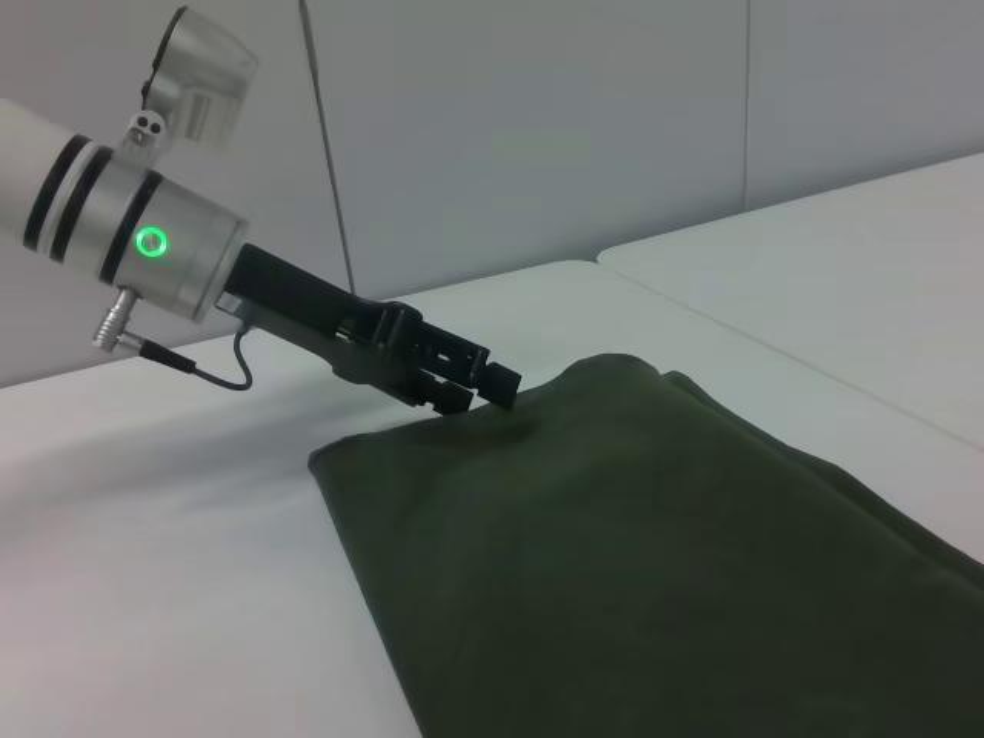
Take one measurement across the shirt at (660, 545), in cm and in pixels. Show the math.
Physical span ≈ 26.7 cm
Edges: (343, 545), (949, 545)
Apparent span = 949 − 343 = 606 px
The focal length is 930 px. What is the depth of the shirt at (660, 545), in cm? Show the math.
Depth = focal length × physical span / apparent span = 930 × 26.7 / 606 = 41.0 cm
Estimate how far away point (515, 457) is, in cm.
49.9
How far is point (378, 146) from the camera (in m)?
0.718
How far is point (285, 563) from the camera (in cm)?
44.0
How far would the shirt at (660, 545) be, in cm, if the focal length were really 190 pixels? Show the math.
Depth = focal length × physical span / apparent span = 190 × 26.7 / 606 = 8.4 cm
